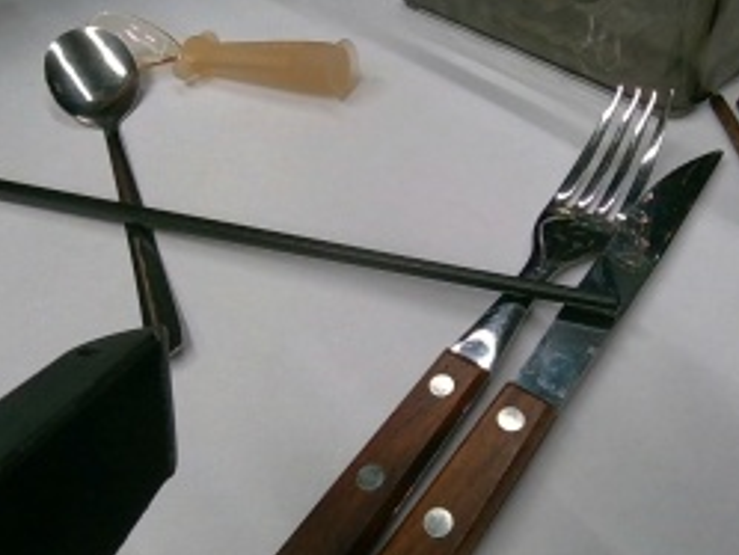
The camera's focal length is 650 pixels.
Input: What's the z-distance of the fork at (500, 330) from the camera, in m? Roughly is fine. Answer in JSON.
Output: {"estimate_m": 0.16}
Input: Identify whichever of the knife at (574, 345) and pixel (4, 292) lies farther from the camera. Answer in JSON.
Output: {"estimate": "pixel (4, 292)"}
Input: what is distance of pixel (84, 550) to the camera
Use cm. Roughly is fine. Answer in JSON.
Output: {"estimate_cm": 7}
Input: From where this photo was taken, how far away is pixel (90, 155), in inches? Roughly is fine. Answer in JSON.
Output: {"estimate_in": 10}
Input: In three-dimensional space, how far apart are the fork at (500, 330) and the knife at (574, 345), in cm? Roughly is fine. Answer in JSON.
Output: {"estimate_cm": 2}
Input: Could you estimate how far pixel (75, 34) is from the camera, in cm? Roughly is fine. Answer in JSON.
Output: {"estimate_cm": 27}
